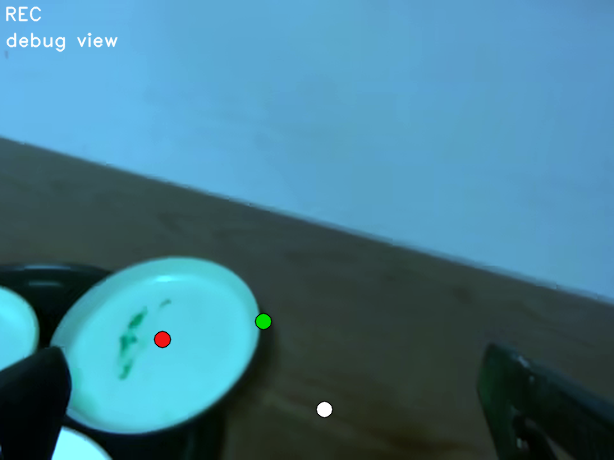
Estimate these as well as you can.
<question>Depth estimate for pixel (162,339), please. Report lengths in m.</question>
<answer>0.375 meters.</answer>
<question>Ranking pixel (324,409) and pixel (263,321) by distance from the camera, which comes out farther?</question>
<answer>Pixel (263,321).</answer>
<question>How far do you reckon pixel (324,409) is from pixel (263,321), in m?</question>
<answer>0.119 meters.</answer>
